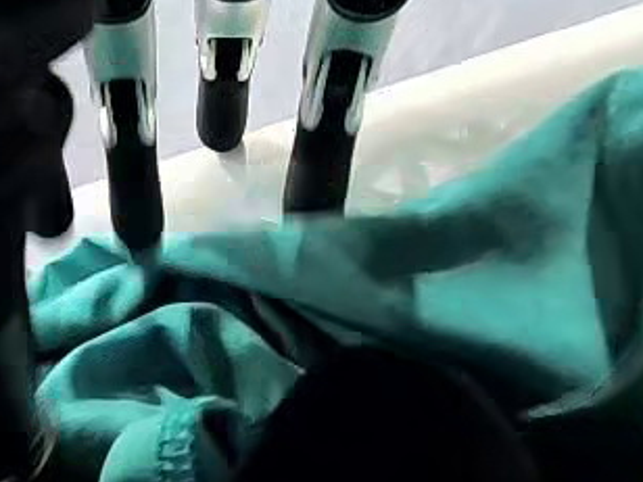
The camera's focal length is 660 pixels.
Operator: Is the spot at pixel column 337, row 318 more remote from the camera than the spot at pixel column 19, row 241? True or false?
Robot: true
Operator: What distance is there between the spot at pixel column 591, row 101 and the spot at pixel column 337, row 318, in cm?
Robot: 6 cm
Operator: distance camera the spot at pixel column 591, row 101
I need it in cm.
Robot: 13 cm
Operator: depth check: the spot at pixel column 504, row 336 beyond the spot at pixel column 345, row 180? True or false?
Robot: false
